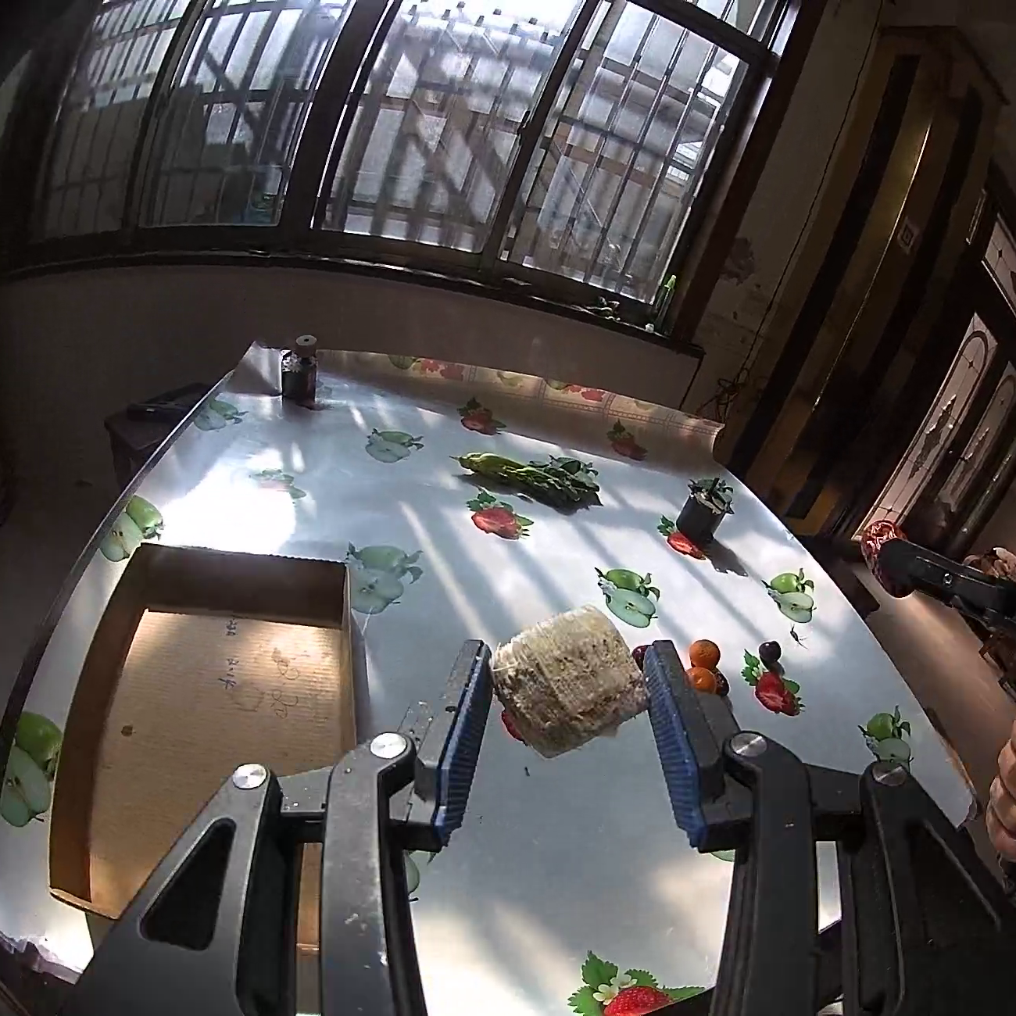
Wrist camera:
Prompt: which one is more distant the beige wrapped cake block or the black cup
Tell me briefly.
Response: The black cup, it's more distant.

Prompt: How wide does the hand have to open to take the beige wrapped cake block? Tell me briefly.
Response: 3.3 centimetres, roughly.

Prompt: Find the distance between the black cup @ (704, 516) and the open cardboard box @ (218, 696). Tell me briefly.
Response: It comes to 60.8 centimetres.

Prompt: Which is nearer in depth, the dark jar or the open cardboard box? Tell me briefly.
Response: The open cardboard box is closer.

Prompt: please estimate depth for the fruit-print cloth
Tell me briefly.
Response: The fruit-print cloth sits about 48.3 centimetres away.

